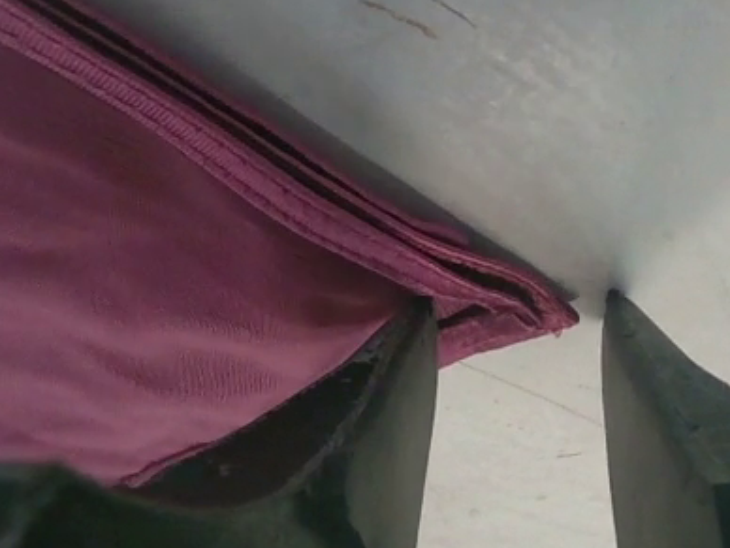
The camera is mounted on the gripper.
1. Tell me how far into the scene the spot at (452, 294) sits, measured from the camera. Roughly is fine. Don't use digits.
fourteen centimetres
2. The spot at (313, 343) and the spot at (646, 164): which one is nearer to the camera?
the spot at (646, 164)
3. What distance is there between the spot at (55, 306) and the spot at (313, 343)? Roughly is fine. Don't use digits.
four centimetres
4. How much further from the camera does the spot at (55, 306) appear to be than the spot at (382, 262)? Roughly is fine. Don't use digits.
two centimetres
